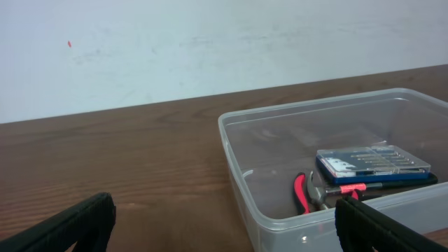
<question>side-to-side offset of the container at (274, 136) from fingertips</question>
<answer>8 centimetres right or so.</answer>
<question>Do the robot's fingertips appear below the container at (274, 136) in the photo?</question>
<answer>Yes.</answer>
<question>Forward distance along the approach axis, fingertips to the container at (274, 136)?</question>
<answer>25 centimetres ahead.</answer>
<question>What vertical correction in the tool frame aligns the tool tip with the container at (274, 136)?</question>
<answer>You'd move 10 centimetres down.</answer>
